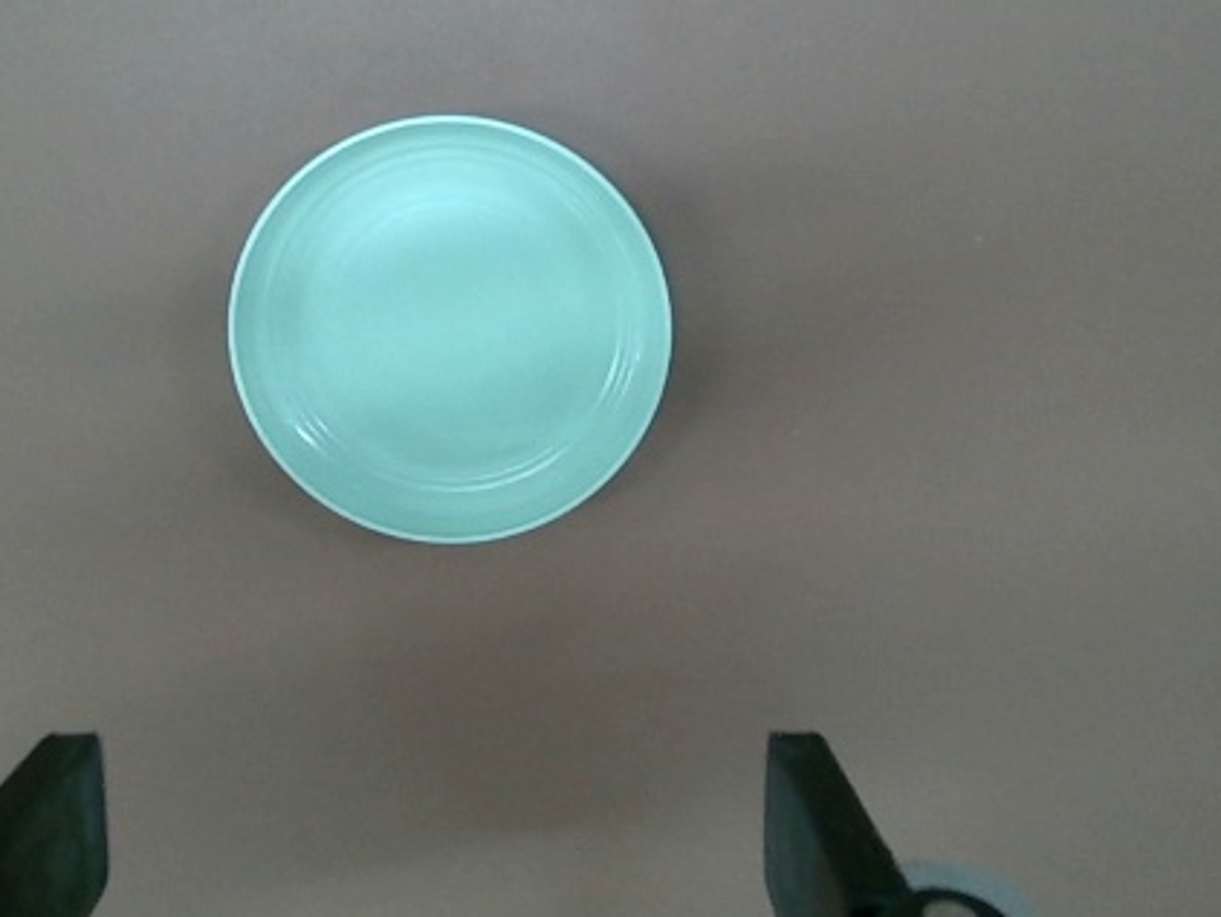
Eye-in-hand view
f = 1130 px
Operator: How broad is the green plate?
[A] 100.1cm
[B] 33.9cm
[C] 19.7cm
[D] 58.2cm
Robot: C
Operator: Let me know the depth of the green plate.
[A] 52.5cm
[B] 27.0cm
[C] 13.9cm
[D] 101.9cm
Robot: A
